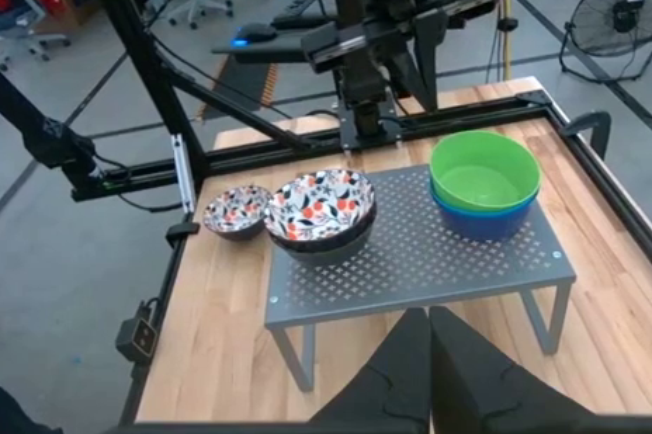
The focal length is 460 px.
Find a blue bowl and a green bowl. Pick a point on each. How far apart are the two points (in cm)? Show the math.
Blue bowl: pixel (492, 225), depth: about 47.1 cm
Green bowl: pixel (486, 173), depth: about 52.5 cm
Offset across the image: about 6.3 cm
Depth offset = 52.5 - 47.1 = 5.4 cm
Distance = sqrt(offset across the image^2 + depth offset^2) = sqrt(6.3^2 + 5.4^2) = 8.3 cm
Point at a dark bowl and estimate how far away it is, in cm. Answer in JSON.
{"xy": [233, 212], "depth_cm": 79.4}
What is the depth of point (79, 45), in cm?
417.2
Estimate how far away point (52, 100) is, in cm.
334.6
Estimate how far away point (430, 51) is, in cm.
40.2
